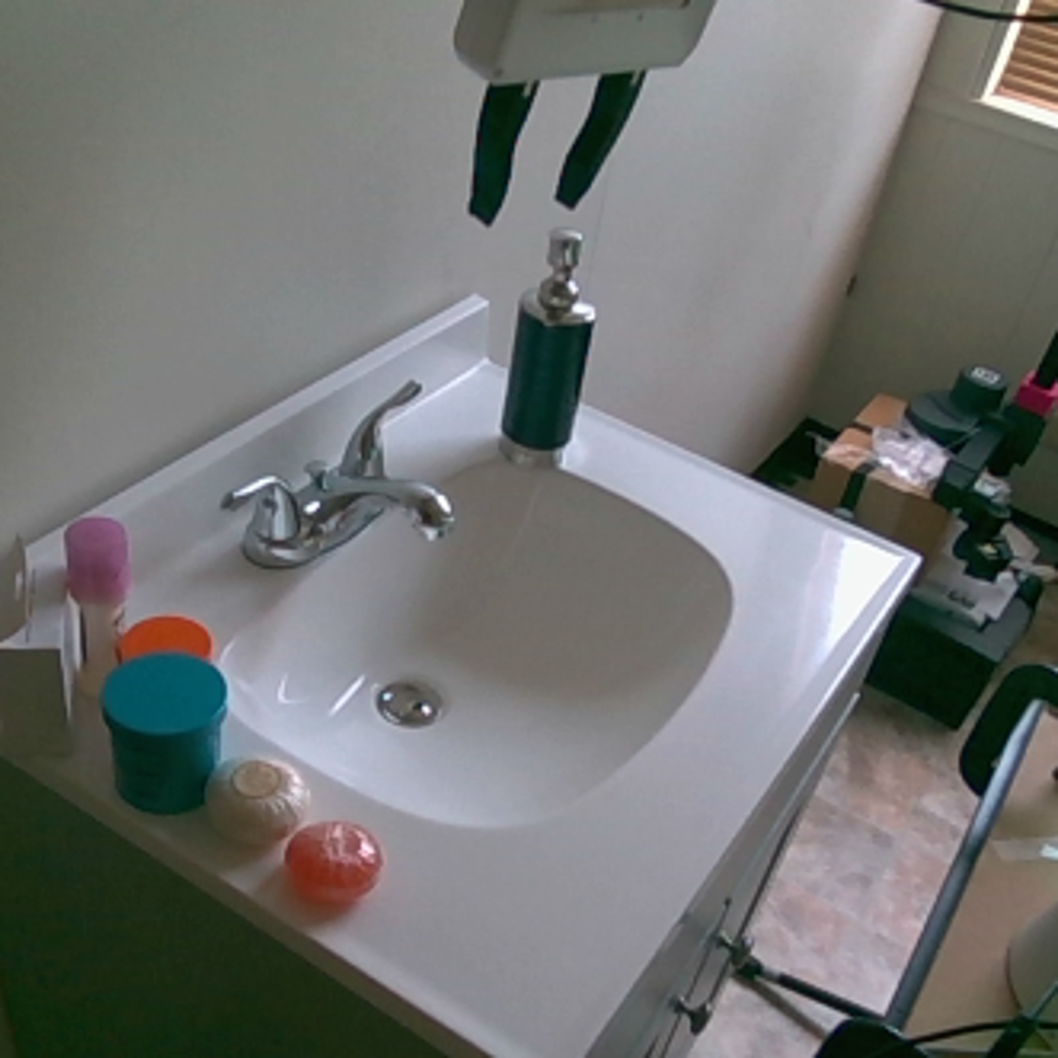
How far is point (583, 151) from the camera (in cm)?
85.1
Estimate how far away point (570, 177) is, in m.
0.87
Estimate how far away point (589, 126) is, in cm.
84.0
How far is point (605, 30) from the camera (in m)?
0.75
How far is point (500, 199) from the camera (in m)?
0.80
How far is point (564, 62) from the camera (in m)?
0.75
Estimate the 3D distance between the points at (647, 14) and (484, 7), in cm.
13.0
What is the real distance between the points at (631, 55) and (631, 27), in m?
0.02
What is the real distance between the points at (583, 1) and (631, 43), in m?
0.06
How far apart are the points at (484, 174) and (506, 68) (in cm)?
9.0
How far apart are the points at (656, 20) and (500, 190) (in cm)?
14.0
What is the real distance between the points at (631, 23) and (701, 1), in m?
0.07
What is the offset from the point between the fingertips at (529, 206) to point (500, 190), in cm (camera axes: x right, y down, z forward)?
-2.0, 0.9, -5.2
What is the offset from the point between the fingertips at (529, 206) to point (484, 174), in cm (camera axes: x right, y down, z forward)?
-3.0, -0.1, -5.1
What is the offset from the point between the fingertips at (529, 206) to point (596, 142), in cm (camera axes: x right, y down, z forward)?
4.5, -4.0, -0.8
